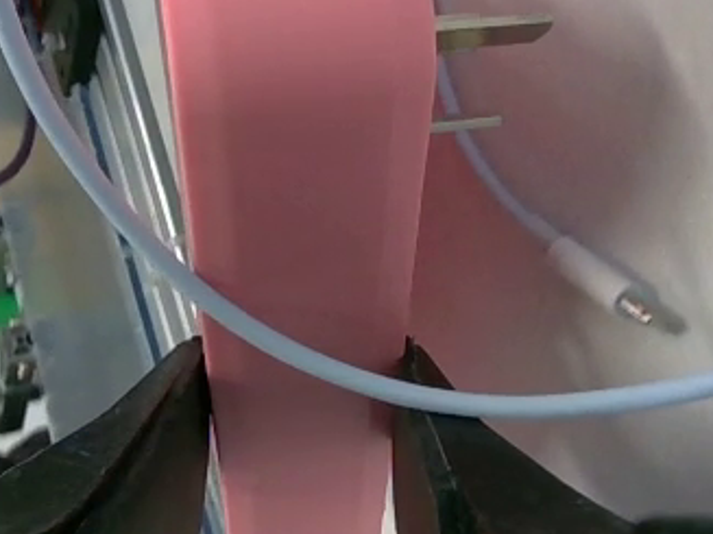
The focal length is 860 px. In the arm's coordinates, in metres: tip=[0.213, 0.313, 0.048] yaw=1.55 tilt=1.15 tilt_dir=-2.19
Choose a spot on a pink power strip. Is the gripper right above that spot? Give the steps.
Pink power strip: pixel (299, 27)
Going straight down, the gripper lands at: (479, 317)
Error right in the picture ≈ 0.036 m (measured in the arm's xy plane; from this camera angle, the point appears left of the landing spot)
Error up in the picture ≈ 0.059 m
Picture right, in the arm's axes = (cos(yaw), sin(yaw)) = (cos(1.55), sin(1.55)) = (0.021, 1.000)
Picture up, in the arm's axes = (-sin(yaw), cos(yaw)) = (-1.000, 0.021)
Move = error right · picture right + error up · picture up = 0.036 · (0.021, 1.000) + 0.059 · (-1.000, 0.021) = (-0.058, 0.037) m
New position = tip + move = (0.213, 0.313) + (-0.058, 0.037) = (0.155, 0.350) m
Distance to move = √((-0.058)² + 0.037²) = 0.069 m
Lined up (within 0.02 m)? 0.069 ≥ 0.02, so no
